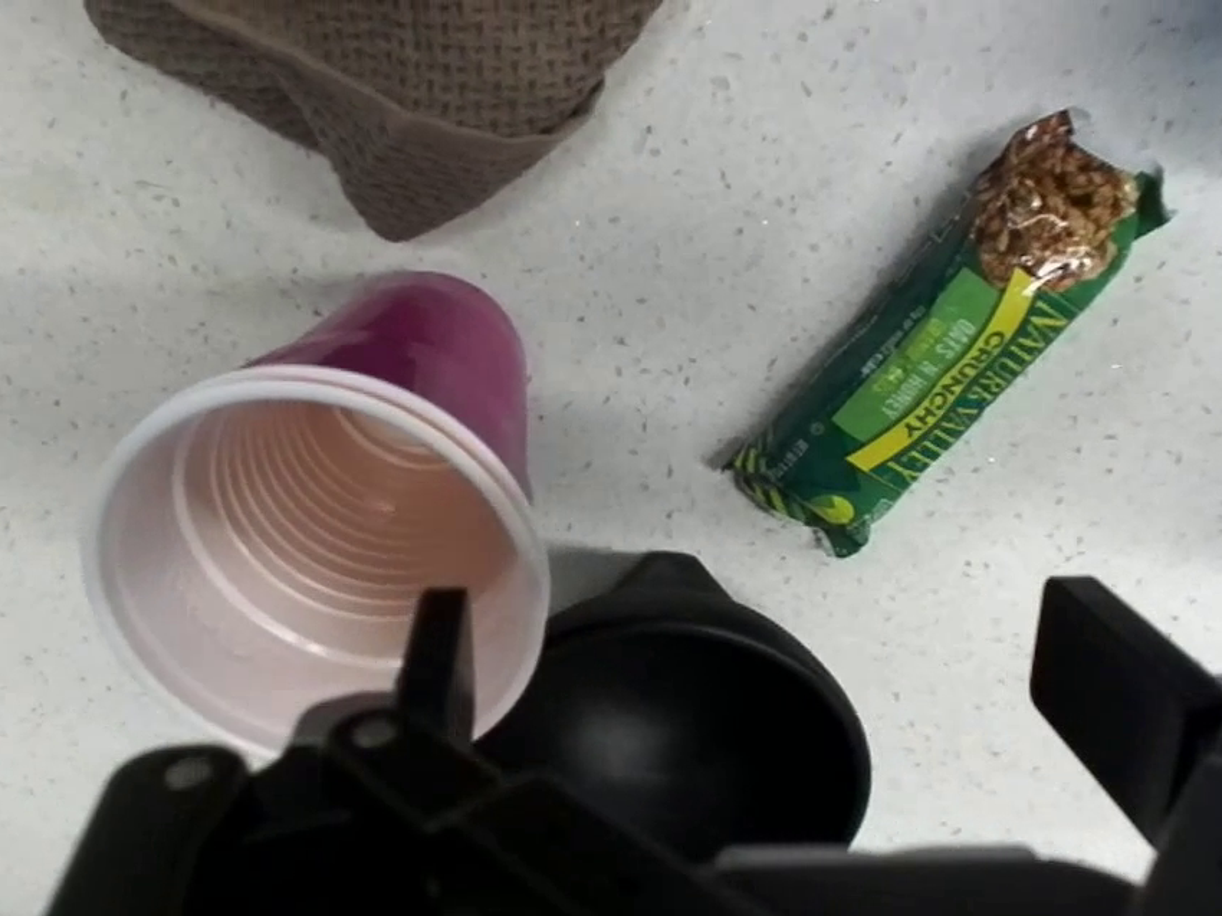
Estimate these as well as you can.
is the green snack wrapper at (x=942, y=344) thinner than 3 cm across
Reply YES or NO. NO
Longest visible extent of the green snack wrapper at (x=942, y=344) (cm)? 12.7 cm
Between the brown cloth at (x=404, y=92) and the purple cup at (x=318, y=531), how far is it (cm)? 10.4 cm
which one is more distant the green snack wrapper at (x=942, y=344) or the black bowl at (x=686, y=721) the black bowl
